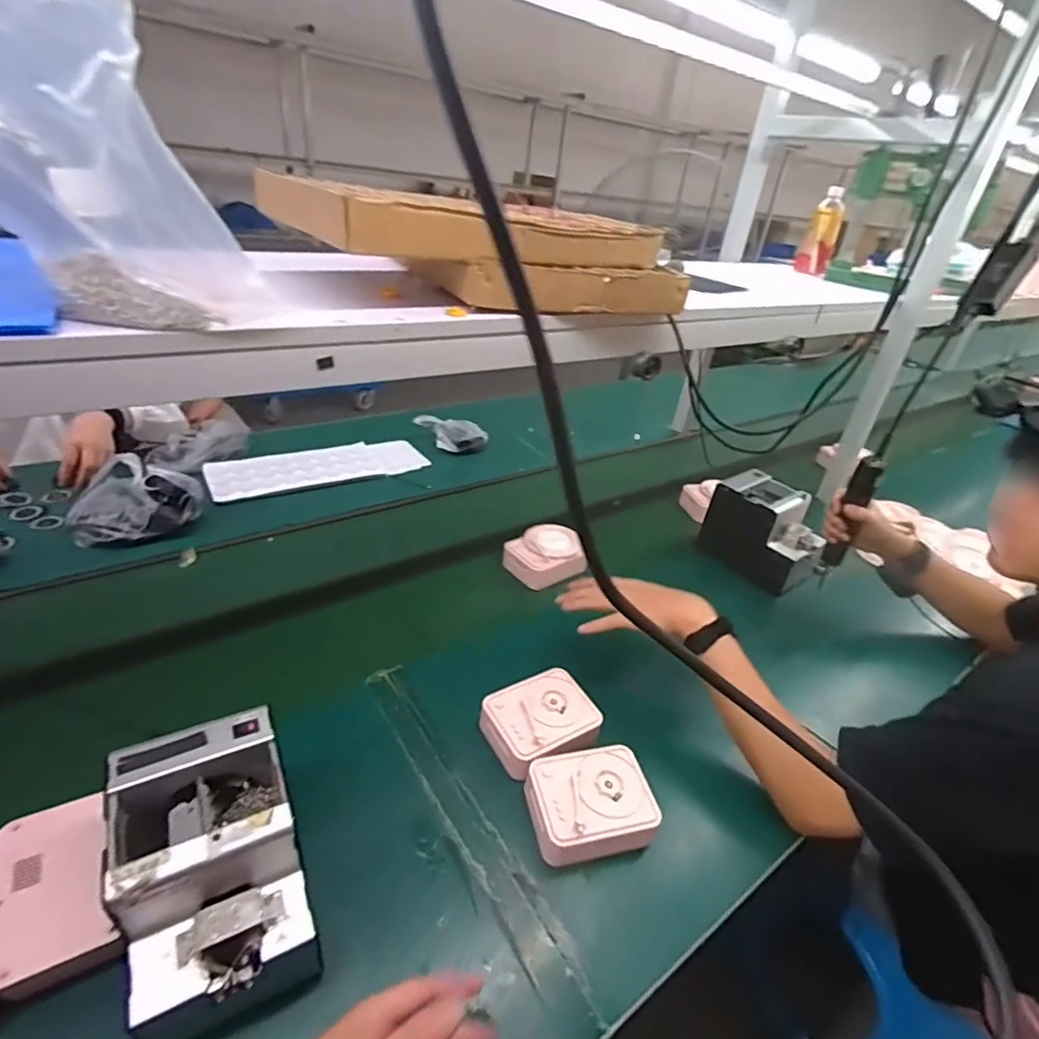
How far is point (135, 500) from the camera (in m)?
0.907
